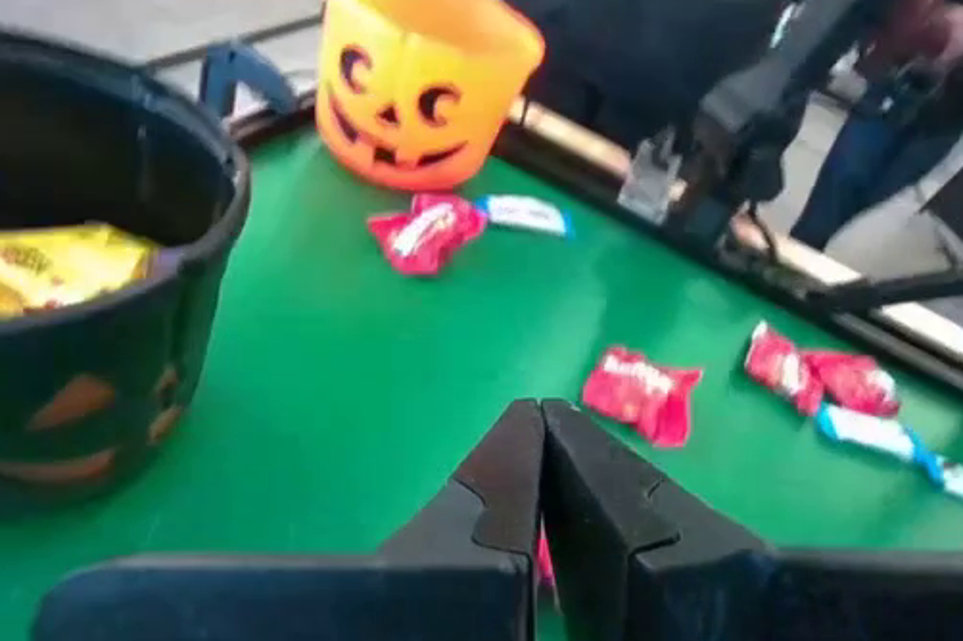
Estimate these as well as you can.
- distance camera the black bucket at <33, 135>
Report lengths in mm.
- Somewhere near 280 mm.
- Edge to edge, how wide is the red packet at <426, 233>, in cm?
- 7.7 cm
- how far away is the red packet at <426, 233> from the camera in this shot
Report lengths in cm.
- The red packet at <426, 233> sits about 45.1 cm away.
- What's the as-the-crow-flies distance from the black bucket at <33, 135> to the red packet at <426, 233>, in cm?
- Looks like 23.7 cm.
